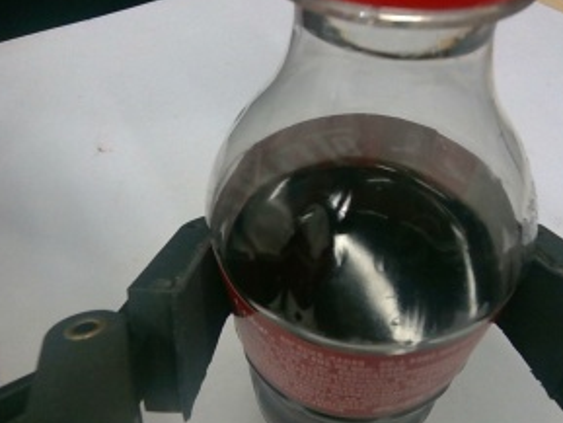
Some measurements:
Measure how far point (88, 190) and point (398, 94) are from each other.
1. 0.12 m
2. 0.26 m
2.
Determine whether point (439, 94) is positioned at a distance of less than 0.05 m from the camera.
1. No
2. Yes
1.
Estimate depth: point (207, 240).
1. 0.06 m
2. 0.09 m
2.
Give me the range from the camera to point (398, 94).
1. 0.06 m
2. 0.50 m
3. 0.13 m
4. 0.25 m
1.
